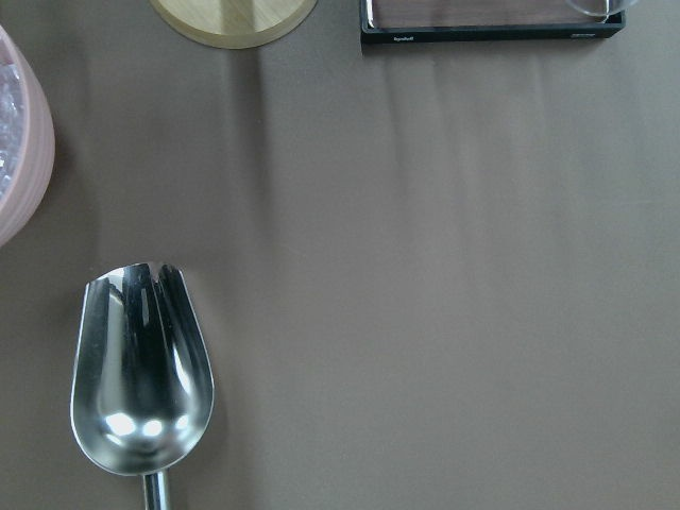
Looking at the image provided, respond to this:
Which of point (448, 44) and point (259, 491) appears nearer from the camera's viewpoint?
point (259, 491)

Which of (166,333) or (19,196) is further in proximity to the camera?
(166,333)

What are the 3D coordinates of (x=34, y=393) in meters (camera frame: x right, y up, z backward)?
(-0.231, -0.105, -0.368)

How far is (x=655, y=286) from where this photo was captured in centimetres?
39.6

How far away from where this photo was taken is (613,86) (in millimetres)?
406

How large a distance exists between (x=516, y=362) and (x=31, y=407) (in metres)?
0.372

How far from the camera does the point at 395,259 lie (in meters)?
0.388

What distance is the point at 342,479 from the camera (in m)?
0.375

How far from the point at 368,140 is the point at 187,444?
26.1 cm

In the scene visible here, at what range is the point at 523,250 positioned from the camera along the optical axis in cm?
39.3

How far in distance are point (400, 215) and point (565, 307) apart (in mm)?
151

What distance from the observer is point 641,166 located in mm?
402

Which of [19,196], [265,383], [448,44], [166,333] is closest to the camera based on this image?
[19,196]

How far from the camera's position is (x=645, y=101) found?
0.406m

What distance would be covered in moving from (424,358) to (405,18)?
272mm

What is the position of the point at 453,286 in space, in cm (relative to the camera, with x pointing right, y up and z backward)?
(8.8, -2.6, -38.9)

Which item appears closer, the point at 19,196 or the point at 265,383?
the point at 19,196

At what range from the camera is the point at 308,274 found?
0.384 m

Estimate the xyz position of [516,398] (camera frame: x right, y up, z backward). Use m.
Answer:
(0.138, -0.114, -0.385)

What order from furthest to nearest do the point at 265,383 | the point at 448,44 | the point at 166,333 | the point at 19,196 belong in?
the point at 448,44 → the point at 265,383 → the point at 166,333 → the point at 19,196

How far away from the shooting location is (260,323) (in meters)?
0.380

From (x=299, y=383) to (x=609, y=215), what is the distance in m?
0.283

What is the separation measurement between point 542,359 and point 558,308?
42mm
